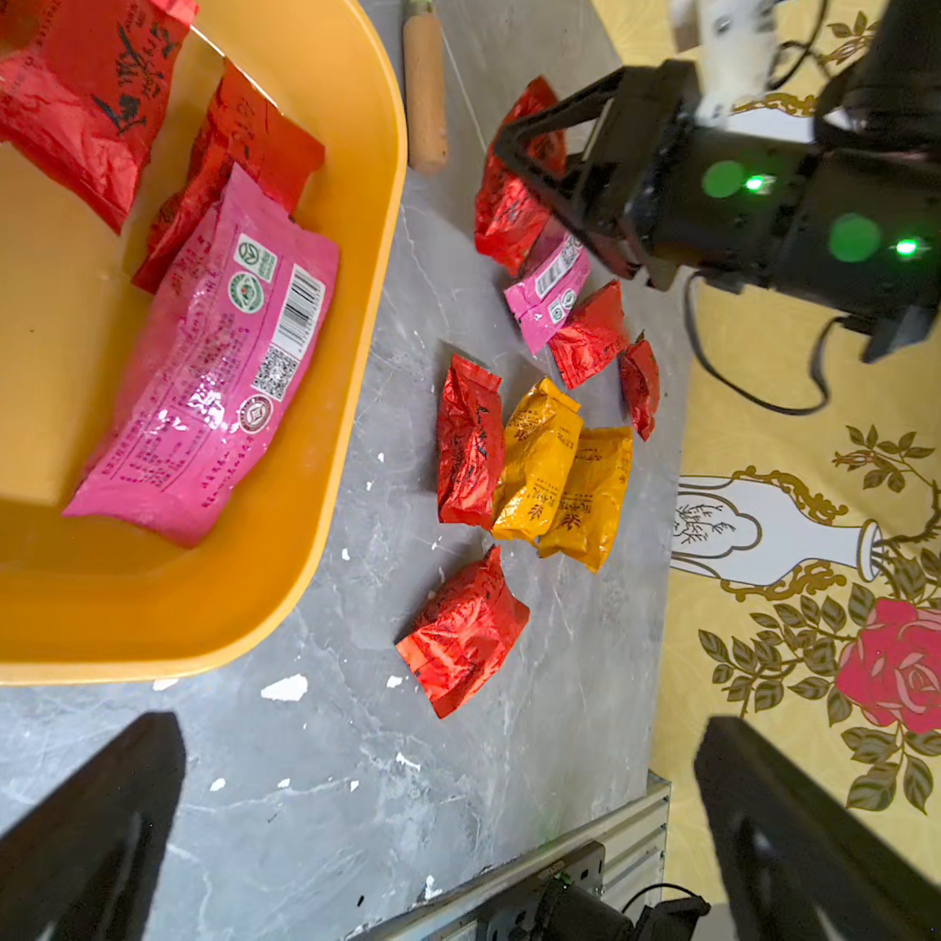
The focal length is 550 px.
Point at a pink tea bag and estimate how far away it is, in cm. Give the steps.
Pixel: (211, 381)
Edges: (147, 527), (283, 209)
Span in pixels = sqrt((283 - 147)^2 + (527 - 209)^2) = 346 px
Physical span: about 12.9 cm
Distance = focal length * physical span / span in pixels = 550 * 12.9 / 346 = 20.5 cm
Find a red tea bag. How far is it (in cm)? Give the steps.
Pixel: (472, 404)
Edges: (471, 361), (471, 524)
Span in pixels = 524 - 361 = 163 px
Physical span: about 10.0 cm
Distance = focal length * physical span / span in pixels = 550 * 10.0 / 163 = 33.7 cm
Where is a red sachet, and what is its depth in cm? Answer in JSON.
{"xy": [59, 85], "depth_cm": 16.9}
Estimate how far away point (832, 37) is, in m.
0.557
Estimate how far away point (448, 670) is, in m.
0.339
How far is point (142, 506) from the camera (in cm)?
20.7
